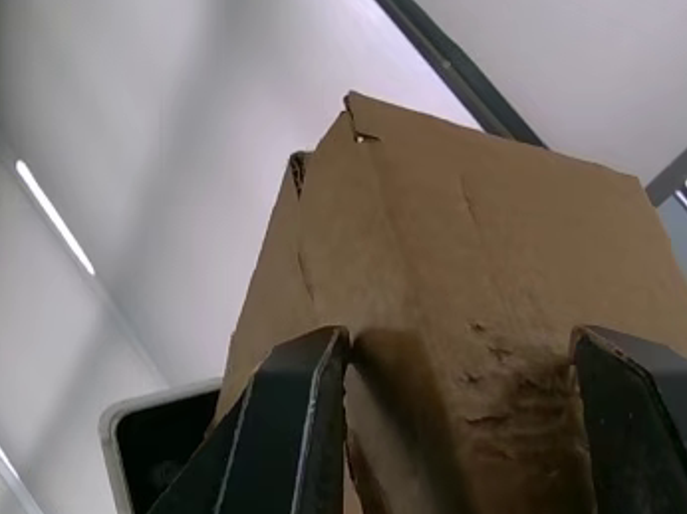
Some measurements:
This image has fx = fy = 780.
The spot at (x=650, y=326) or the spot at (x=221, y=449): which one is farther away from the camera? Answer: The spot at (x=650, y=326)
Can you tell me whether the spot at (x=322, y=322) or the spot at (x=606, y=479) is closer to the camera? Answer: The spot at (x=606, y=479)
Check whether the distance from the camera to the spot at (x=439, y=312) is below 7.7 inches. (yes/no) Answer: Yes
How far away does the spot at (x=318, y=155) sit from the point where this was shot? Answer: Around 5.0 inches
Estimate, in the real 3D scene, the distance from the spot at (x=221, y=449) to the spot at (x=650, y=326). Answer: Around 2.9 inches
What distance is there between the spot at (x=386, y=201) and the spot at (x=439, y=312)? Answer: Around 0.8 inches
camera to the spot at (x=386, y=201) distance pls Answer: Around 4.2 inches
